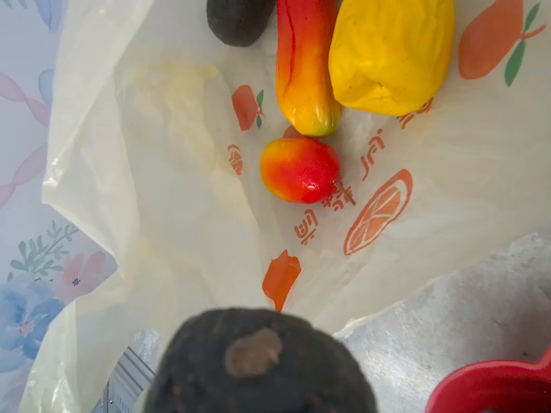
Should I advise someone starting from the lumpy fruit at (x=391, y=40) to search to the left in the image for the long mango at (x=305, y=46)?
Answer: Yes.
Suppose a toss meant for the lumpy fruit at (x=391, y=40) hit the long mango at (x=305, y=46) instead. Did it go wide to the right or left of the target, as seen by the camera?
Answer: Left.
